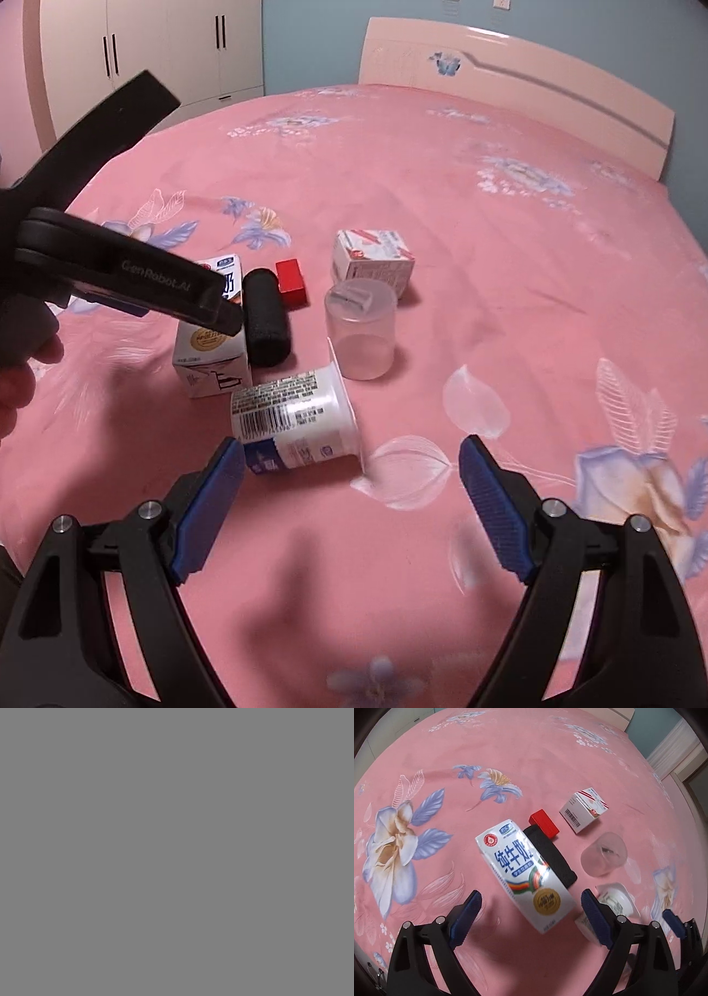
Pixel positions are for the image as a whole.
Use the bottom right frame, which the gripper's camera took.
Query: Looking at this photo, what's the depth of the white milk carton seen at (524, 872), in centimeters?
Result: Approximately 13.1 centimeters.
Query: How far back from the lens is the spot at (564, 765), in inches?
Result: It's roughly 9.7 inches from the lens.
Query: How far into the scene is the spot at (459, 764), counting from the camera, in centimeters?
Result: Somewhere near 18.5 centimeters.
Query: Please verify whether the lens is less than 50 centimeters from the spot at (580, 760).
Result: Yes.
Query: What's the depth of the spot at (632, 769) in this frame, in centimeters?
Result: Around 35.7 centimeters.
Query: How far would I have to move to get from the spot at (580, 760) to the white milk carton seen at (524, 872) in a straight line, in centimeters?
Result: I'd say 32.9 centimeters.
